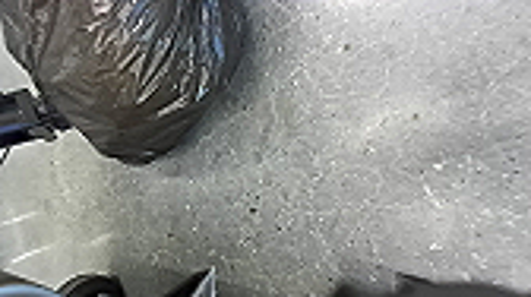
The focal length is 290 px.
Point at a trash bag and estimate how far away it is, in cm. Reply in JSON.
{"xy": [128, 61], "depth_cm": 28.6}
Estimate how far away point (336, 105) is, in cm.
31.1
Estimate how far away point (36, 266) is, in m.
0.925
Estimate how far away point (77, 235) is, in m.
0.723
